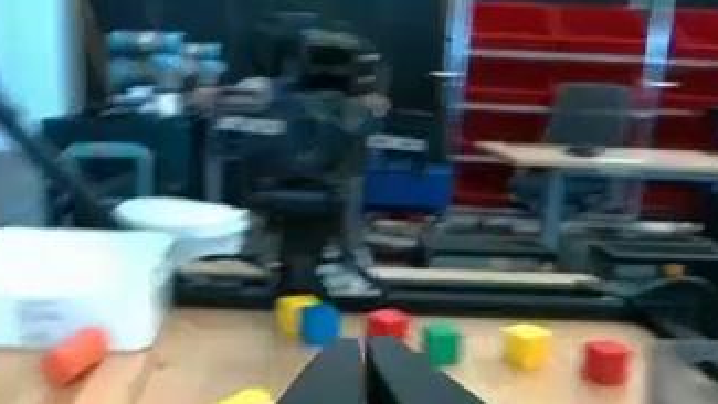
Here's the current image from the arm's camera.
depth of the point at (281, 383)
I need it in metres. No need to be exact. approx. 0.59 m
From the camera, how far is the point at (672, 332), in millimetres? approx. 744 mm
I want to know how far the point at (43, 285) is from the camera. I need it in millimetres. approx. 702 mm
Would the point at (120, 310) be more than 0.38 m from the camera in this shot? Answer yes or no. yes
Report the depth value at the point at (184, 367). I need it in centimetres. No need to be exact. approx. 60 cm
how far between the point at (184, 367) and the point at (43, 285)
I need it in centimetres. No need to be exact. approx. 21 cm
